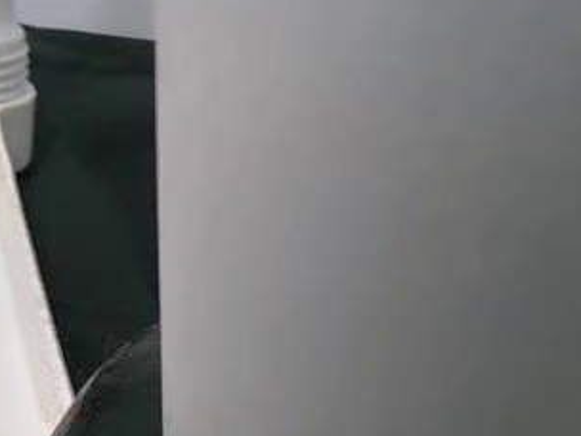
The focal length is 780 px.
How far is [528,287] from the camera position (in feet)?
0.17

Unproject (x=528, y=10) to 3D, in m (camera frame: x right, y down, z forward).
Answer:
(0.013, -0.012, 0.045)

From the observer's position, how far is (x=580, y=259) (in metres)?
0.05

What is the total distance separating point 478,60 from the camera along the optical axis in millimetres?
46

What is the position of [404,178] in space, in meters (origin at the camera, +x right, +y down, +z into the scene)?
(0.007, -0.002, 0.049)

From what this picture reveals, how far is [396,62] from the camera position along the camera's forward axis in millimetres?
47

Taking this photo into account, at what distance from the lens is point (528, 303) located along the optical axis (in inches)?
2.02

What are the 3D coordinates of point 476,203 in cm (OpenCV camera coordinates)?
(1.2, -0.1, 4.9)

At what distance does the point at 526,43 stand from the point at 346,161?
0.50 inches

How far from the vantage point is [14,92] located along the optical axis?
43.3 cm

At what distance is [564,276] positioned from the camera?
5.1 centimetres

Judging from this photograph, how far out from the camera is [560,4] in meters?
0.04

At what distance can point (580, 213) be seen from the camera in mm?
49
